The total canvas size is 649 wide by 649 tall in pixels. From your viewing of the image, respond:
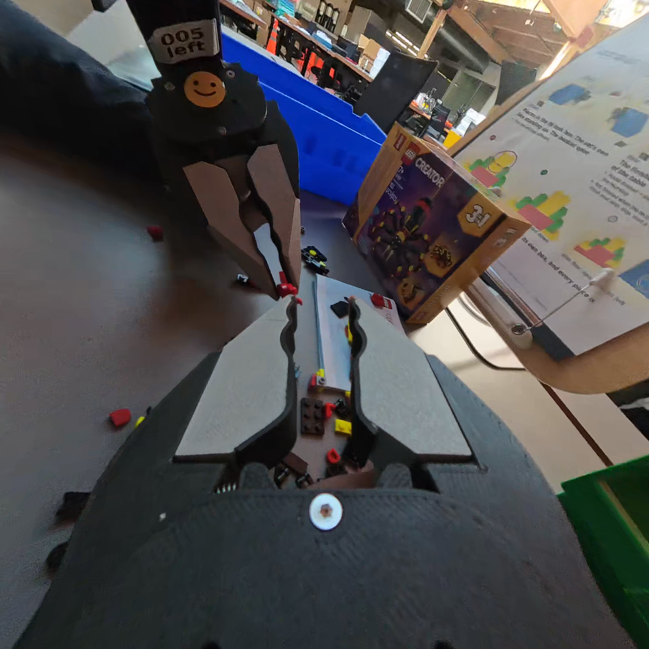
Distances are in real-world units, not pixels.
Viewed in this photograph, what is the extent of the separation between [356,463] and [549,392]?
332 mm

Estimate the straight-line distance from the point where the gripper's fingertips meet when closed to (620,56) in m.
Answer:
0.453

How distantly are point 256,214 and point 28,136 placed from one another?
0.221m

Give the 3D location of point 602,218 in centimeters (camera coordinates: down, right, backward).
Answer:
(-10.3, 27.0, -26.4)

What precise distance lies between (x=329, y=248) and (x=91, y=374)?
273 millimetres

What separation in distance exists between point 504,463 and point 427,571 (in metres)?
0.032

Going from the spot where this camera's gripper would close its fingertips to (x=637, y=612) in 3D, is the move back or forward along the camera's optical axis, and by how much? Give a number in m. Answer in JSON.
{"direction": "forward", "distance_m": 0.024}

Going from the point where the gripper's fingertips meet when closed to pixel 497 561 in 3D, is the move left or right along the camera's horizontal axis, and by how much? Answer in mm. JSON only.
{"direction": "right", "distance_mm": 28}

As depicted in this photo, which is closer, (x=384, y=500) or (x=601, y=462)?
(x=384, y=500)

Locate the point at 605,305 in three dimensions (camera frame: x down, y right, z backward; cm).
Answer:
(-1.7, 25.4, -24.6)

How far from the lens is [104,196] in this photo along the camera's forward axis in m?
0.239

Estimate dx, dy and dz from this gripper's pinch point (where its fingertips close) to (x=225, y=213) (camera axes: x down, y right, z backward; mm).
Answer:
(-58, -64, -24)

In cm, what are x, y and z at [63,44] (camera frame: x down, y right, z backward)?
(-24.1, -22.5, -23.5)

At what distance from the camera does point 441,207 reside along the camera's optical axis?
27.1cm

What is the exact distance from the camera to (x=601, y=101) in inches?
11.54

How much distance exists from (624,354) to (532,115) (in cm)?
29.4

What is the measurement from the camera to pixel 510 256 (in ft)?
0.983

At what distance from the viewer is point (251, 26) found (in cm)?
215.4

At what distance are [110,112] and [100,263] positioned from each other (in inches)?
5.92

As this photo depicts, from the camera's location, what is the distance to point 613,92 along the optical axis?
290 millimetres

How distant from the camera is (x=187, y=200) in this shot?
0.570 feet

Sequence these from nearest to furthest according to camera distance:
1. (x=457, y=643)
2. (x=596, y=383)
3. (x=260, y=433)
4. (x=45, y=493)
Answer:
1. (x=457, y=643)
2. (x=260, y=433)
3. (x=45, y=493)
4. (x=596, y=383)

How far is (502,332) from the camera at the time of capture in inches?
11.16

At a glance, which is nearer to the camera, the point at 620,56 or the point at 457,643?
the point at 457,643

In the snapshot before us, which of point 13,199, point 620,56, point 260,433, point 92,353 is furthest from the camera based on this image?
point 620,56

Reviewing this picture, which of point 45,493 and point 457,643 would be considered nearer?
point 457,643

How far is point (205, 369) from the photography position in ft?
0.285
